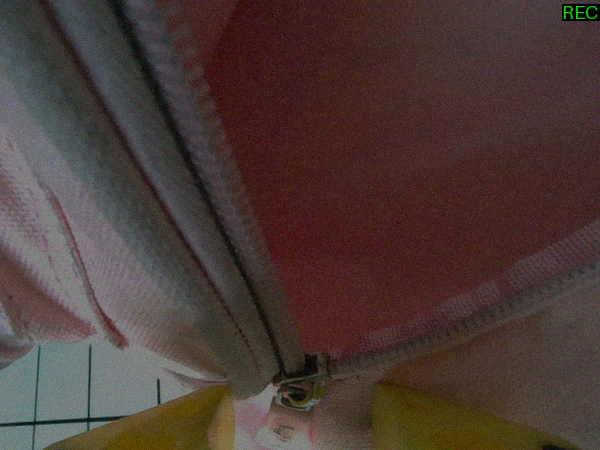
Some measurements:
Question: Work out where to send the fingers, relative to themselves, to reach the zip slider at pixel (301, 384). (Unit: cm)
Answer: Left 0.0cm, up 0.6cm, forward 0.1cm

